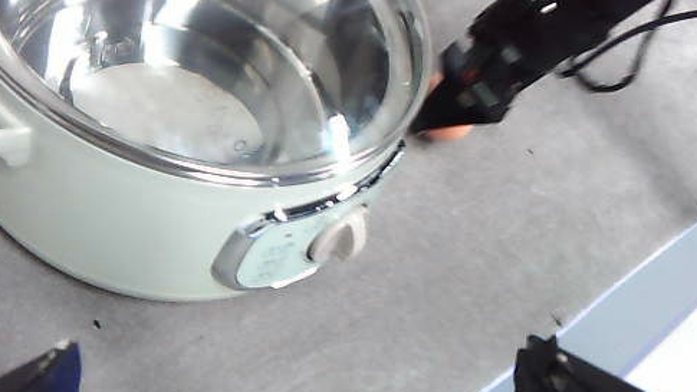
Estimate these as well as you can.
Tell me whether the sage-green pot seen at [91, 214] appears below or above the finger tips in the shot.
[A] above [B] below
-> A
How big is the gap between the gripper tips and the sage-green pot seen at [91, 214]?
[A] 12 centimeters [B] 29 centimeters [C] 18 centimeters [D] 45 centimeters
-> C
